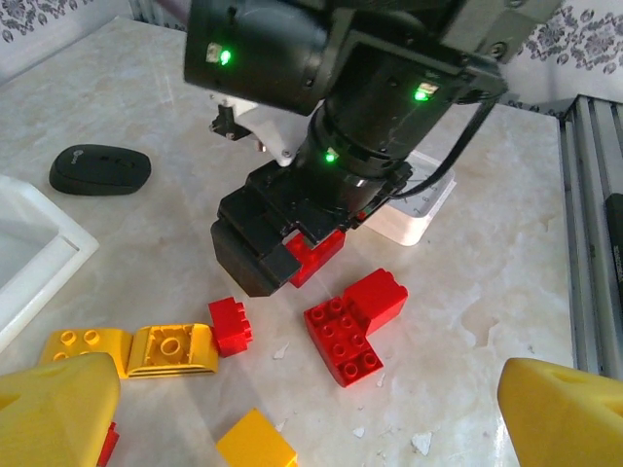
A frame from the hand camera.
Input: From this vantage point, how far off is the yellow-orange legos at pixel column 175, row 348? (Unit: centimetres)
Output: Maybe 27.2cm.
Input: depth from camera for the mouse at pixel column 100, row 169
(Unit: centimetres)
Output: It's about 37.3cm away.
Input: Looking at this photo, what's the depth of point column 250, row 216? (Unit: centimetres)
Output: Somewhere near 23.9cm.
